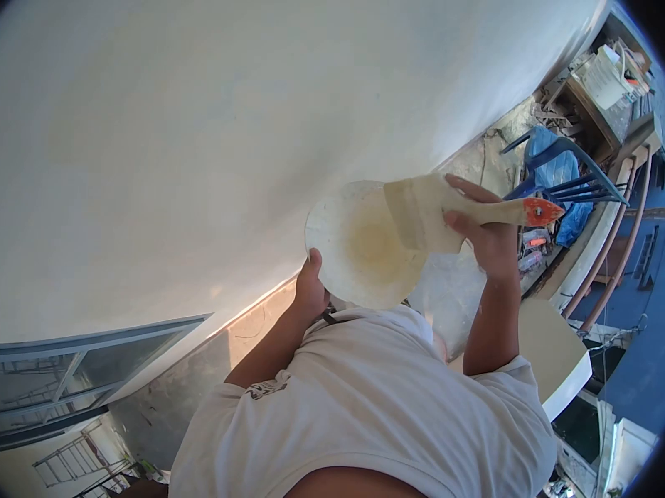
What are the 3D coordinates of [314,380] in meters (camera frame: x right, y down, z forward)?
(-0.019, 0.148, 0.261)

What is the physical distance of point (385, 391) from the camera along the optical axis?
21.7 cm

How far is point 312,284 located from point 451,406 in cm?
27.6

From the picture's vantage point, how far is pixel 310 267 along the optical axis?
40.7 centimetres

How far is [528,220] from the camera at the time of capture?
0.649 ft

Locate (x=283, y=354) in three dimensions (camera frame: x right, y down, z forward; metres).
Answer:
(-0.076, 0.167, 0.374)

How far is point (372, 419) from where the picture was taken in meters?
0.185

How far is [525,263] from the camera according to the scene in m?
1.126

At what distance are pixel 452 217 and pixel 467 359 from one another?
240 mm

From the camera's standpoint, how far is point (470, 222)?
24.7cm

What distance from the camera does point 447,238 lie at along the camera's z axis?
0.282 m

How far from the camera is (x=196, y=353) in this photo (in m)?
1.420

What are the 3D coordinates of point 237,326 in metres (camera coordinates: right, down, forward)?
(-0.576, 0.477, 1.440)

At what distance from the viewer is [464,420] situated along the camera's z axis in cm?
16.4

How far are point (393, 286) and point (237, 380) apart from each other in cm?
30.8
